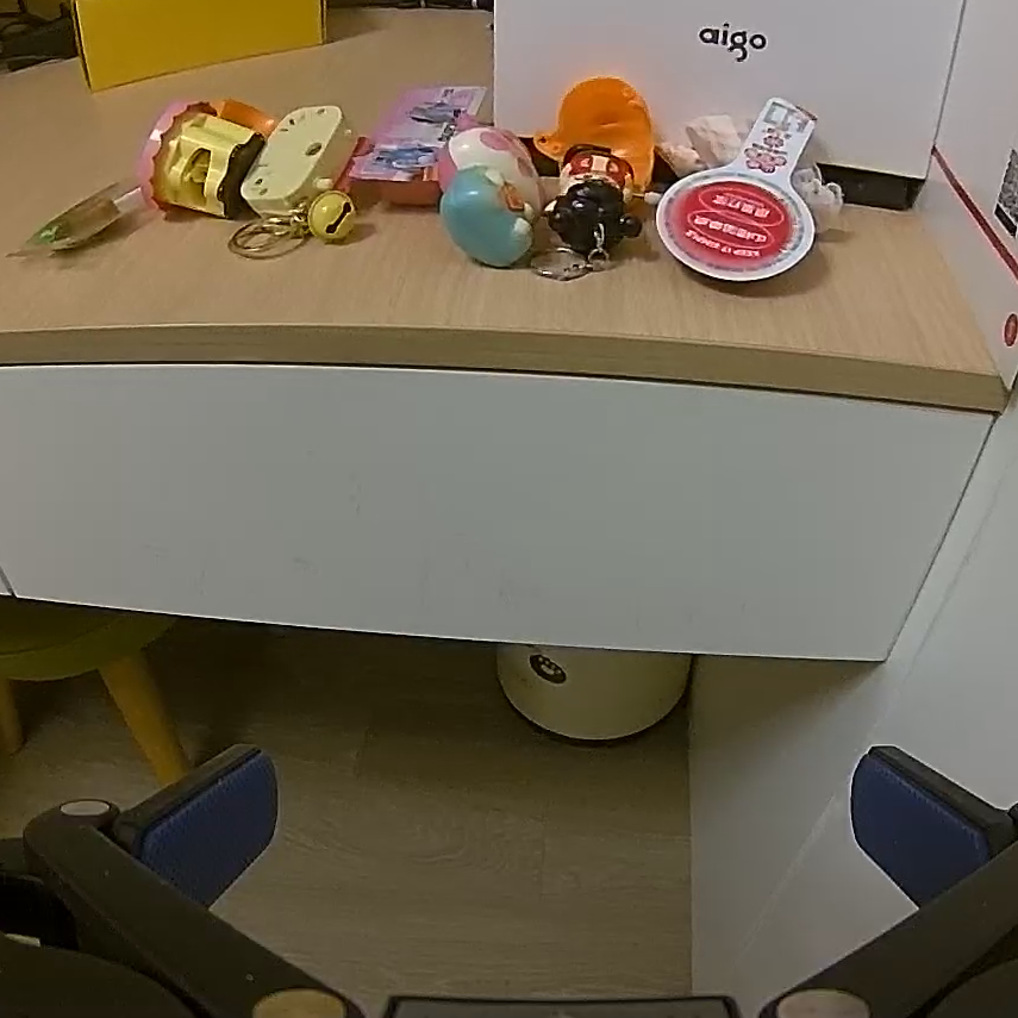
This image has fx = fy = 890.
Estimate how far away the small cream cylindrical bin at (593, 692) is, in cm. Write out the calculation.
Real size ≈ 21.2 cm
Edge pixels: (502, 690), (681, 701)
Apparent size = √((681 - 502)² + (701 - 690)²) = 179 px
Depth = focal length × real size / apparent size = 890 × 21.2 / 179 = 105.4 cm
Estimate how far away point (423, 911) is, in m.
0.917
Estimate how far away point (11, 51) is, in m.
0.604
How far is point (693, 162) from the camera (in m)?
0.342
